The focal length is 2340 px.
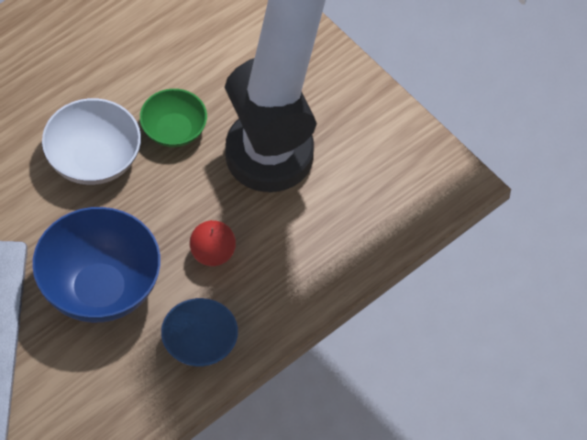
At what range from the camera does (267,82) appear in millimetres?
3161

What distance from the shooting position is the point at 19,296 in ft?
10.577

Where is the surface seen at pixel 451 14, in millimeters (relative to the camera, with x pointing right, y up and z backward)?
(302, 393, -4468)

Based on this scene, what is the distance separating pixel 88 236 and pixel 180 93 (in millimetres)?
270

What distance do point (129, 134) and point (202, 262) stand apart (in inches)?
9.40

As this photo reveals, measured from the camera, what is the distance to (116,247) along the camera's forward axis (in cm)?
326.3

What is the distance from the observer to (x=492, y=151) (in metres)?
4.306

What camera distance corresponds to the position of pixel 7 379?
3157 millimetres

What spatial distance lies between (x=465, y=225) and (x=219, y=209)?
34.9 cm

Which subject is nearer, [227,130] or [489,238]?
[227,130]

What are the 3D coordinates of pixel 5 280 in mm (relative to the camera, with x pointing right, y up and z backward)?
(-398, -83, -3237)

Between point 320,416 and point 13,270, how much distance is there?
925 millimetres

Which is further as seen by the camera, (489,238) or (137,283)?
(489,238)

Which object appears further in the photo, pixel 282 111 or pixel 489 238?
pixel 489 238

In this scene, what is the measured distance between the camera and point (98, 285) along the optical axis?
3.244 metres

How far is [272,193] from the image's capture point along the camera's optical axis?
131.20 inches

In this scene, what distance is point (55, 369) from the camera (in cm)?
317.9

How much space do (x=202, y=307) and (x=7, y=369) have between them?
278mm

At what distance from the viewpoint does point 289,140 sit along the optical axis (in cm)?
324.7

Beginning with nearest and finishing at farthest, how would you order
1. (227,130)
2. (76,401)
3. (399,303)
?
1. (76,401)
2. (227,130)
3. (399,303)

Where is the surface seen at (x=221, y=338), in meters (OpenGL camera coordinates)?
(-0.098, -0.162, -3.203)

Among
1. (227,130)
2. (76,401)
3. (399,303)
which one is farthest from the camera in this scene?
(399,303)

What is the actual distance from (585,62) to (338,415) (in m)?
0.883
